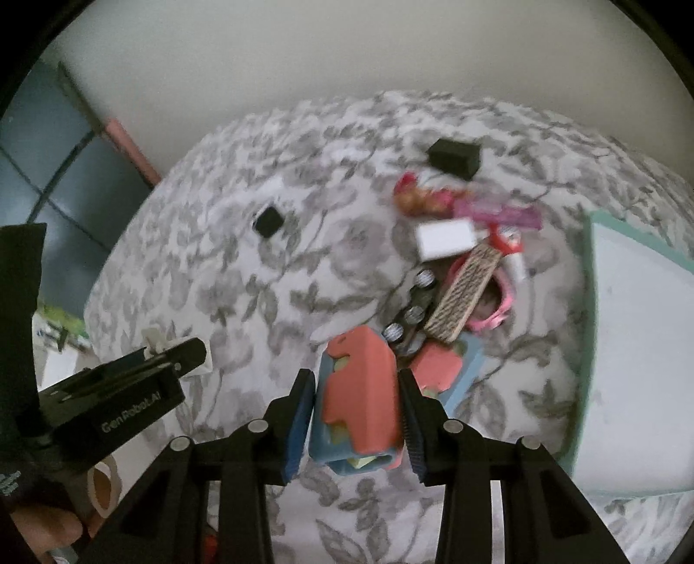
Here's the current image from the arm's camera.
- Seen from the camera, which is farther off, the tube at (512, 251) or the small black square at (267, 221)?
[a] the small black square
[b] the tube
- a
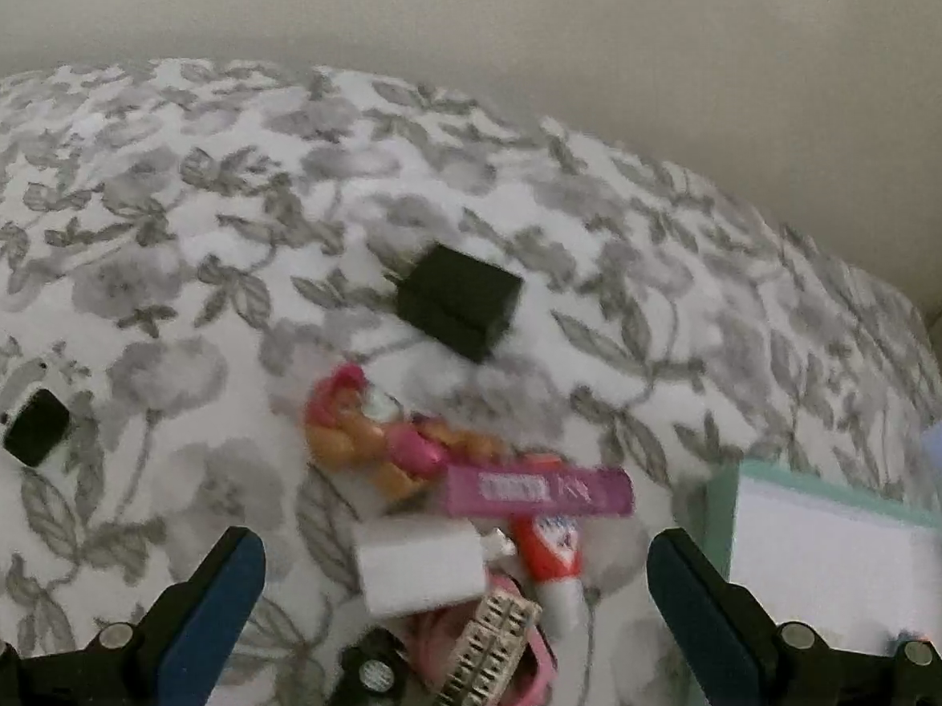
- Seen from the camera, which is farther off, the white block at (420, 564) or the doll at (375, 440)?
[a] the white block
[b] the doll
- b
